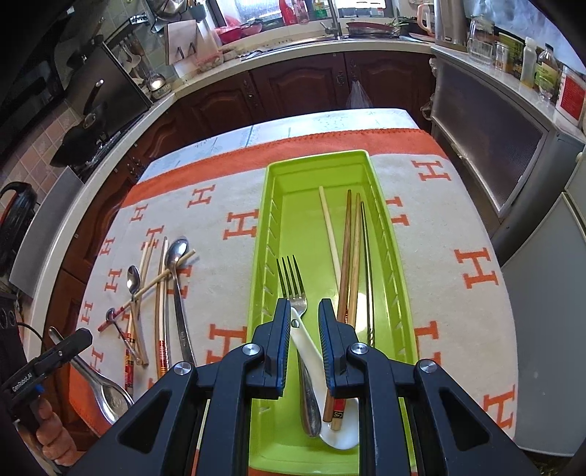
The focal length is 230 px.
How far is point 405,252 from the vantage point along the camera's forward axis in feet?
0.68

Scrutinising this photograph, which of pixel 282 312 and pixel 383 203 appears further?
pixel 383 203

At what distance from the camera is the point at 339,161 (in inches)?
9.58

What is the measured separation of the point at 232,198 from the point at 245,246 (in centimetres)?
9.3

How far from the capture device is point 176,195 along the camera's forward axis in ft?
1.15

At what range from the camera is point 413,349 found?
0.12 m

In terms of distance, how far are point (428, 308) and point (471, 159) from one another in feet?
2.11

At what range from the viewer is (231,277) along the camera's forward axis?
0.24 meters

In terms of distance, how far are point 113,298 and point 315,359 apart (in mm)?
337

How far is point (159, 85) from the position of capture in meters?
0.69

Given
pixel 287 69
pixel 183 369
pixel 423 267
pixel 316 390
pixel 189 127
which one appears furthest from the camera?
pixel 189 127

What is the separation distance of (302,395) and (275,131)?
1.408 feet

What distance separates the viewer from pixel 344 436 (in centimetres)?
11.9

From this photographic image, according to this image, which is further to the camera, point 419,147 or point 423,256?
point 419,147

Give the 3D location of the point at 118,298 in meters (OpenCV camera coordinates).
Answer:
(-0.293, 0.074, 0.260)

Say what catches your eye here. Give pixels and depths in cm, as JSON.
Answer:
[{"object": "green tray", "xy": [311, 168], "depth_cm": 25.2}]

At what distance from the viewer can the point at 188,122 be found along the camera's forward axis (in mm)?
797

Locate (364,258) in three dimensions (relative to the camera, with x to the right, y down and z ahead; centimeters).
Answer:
(6.0, 0.6, 21.2)
